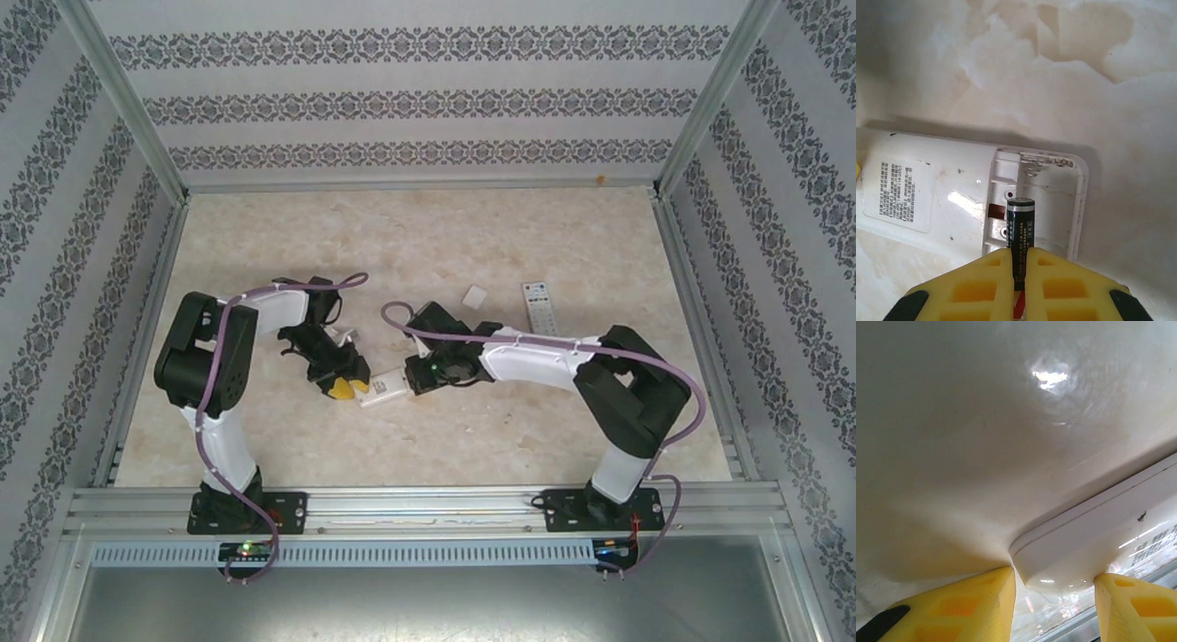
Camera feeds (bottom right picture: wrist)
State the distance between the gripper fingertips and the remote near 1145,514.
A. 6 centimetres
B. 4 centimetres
B
